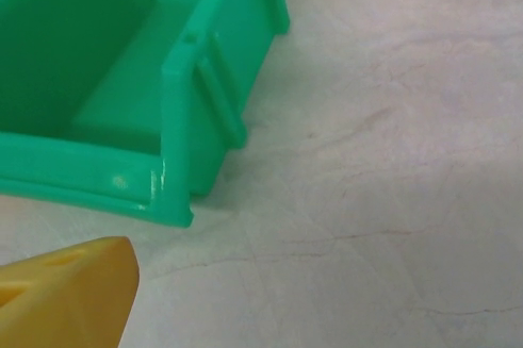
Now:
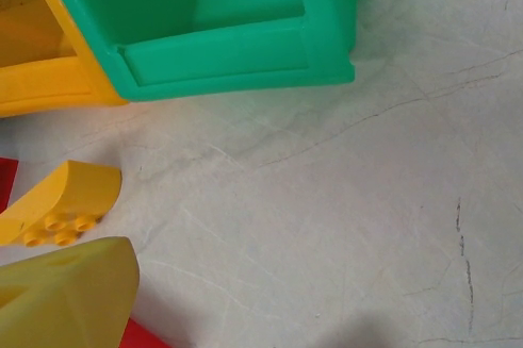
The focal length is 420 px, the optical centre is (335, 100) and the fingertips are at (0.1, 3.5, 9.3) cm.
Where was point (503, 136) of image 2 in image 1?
[307, 315]
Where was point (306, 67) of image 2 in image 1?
[147, 203]
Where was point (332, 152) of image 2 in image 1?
[150, 293]
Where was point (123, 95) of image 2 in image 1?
out of view
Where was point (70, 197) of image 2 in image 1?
out of view
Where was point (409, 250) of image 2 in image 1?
out of view
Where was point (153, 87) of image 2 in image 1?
out of view
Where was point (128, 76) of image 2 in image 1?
out of view
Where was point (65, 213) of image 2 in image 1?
out of view
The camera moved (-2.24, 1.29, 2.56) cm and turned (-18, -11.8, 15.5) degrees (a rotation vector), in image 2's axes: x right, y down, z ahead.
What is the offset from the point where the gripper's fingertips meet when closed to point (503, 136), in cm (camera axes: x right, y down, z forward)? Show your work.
Match in image 1: (307, 315)
Lens distortion: small
Without the rotation = (307, 315) rotated by (18, 11.8, -15.5) degrees = (429, 159)
Parallax in x = 429 - 503 = -74 px
Pixels from centre = 429 - 335 = 94 px
Depth = (focal length * move right - pixels from centre * move ahead) / parallax = (420 * (-2.24) - 94 * 2.56) / (-74) = (-940.8 - 240.64) / (-74) = -1181.44 / (-74) = 16.0 cm
Right of the camera = (x - centre x) * depth / focal length = (503 - 335) * 16.0 / 420 = 6.4 cm
Down from the camera = (y - centre y) * depth / focal length = (136 - 100) * 16.0 / 420 = 1.4 cm
Offset = (right, down, depth) - fingertips = (6.4, 1.4, 16.0) - (0.1, 3.5, 9.3) = (6.3, -2.1, 6.7) cm
Between the fingers? no
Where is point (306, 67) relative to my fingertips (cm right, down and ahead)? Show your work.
Match in image 1: (147, 203)
Lens distortion: small
Without the rotation = (147, 203) rotated by (18, 11.8, -15.5) degrees = (262, 99)
Parallax in x = 262 - 306 = -44 px
Pixels from centre = 262 - 335 = -73 px
Depth = (focal length * move right - pixels from centre * move ahead) / parallax = (420 * (-2.24) - (-73) * 2.56) / (-44) = (-940.8 - (-186.88)) / (-44) = -753.92 / (-44) = 17.1 cm
Right of the camera = (x - centre x) * depth / focal length = (306 - 335) * 17.1 / 420 = -1.2 cm
Down from the camera = (y - centre y) * depth / focal length = (67 - 100) * 17.1 / 420 = -1.3 cm
Offset = (right, down, depth) - fingertips = (-1.2, -1.3, 17.1) - (0.1, 3.5, 9.3) = (-1.3, -4.8, 7.8) cm
Between the fingers? no
